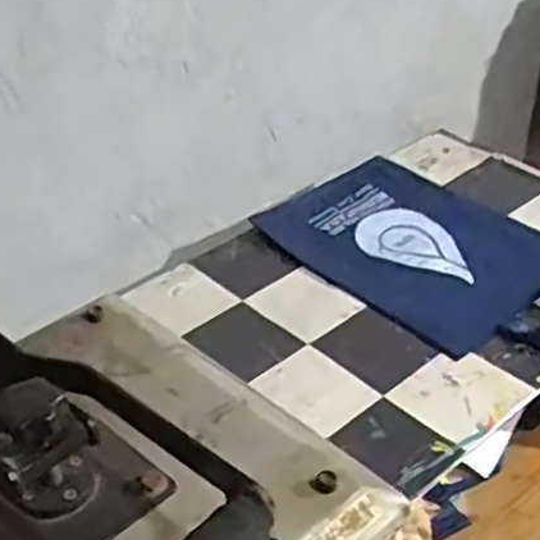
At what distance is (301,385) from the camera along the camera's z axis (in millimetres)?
1030

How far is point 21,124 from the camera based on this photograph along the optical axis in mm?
1060

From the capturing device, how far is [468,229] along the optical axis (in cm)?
123.3

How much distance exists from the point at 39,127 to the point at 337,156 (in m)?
0.744

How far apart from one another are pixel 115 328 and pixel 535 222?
903 mm

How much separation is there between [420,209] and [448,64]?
528 mm

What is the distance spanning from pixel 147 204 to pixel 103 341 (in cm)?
50.5

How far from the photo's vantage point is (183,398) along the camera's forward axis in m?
0.682

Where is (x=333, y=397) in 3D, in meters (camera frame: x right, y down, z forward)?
(0.079, 0.158, 1.011)

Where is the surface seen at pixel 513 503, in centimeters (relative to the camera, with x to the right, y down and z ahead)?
(45.5, 43.4, 147.8)

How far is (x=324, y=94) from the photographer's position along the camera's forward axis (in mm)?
1662

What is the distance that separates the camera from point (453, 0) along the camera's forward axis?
5.430 ft

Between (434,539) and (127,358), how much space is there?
2.531 feet

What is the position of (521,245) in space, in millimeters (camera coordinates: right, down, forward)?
(363, -34, 1199)

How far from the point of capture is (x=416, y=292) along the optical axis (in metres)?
1.156

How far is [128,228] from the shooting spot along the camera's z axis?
122.3 centimetres

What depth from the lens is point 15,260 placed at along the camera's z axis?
1.101 meters

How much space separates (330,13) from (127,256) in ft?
2.190
